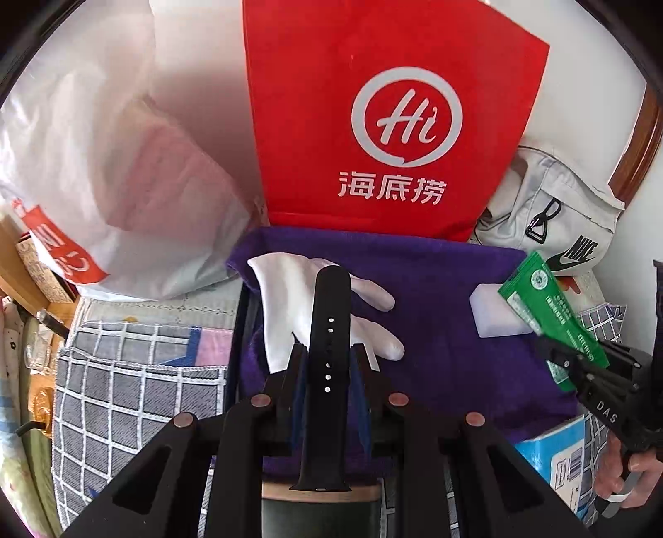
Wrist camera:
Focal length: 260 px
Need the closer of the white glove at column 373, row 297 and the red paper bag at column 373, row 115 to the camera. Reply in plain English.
Looks like the red paper bag.
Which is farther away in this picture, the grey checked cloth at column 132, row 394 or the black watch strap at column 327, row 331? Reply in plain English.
The grey checked cloth is further away.
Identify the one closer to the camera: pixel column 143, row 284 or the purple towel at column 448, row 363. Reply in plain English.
It's pixel column 143, row 284.
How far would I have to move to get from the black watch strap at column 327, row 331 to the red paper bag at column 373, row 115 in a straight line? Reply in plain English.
About 148 millimeters.
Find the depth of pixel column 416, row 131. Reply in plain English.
Maybe 155 millimeters.
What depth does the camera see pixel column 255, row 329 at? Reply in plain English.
About 191 millimeters from the camera.
